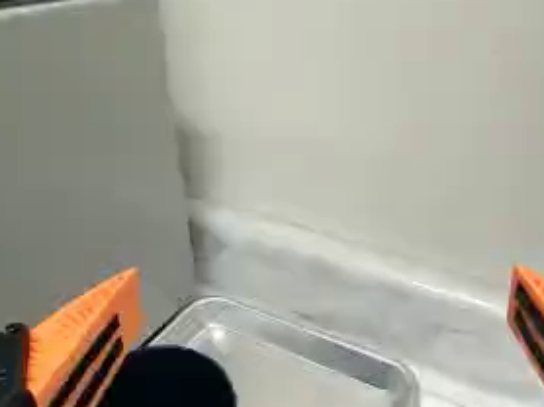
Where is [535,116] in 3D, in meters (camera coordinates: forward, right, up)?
(0.309, 0.185, 0.061)

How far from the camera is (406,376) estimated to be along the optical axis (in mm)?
395

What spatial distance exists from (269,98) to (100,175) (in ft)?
0.515

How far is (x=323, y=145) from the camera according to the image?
1.353 ft

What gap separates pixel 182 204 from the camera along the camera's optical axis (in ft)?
1.427

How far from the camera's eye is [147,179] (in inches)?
15.30

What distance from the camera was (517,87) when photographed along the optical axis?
30.6 centimetres

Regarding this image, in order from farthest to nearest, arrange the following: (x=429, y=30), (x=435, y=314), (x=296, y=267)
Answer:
(x=296, y=267), (x=435, y=314), (x=429, y=30)

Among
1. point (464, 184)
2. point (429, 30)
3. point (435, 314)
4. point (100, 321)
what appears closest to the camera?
point (100, 321)

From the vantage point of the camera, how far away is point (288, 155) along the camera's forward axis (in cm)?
43.7

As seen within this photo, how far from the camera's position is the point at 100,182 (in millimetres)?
349

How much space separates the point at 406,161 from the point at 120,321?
10.68 inches

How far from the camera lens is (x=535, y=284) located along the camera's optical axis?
0.155 meters

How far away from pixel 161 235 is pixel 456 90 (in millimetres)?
271

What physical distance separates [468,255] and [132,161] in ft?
0.932

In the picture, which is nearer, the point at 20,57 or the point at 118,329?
the point at 118,329

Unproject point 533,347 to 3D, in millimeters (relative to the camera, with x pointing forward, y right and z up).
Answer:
(156, 90, -50)

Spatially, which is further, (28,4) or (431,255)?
(431,255)

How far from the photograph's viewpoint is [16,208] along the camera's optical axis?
0.300 metres

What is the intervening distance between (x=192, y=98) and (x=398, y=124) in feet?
0.683

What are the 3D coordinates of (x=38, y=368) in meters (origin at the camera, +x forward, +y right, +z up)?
(0.134, -0.061, -0.043)

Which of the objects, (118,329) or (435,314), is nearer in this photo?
(118,329)

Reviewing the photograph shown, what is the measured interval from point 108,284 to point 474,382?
0.357 meters
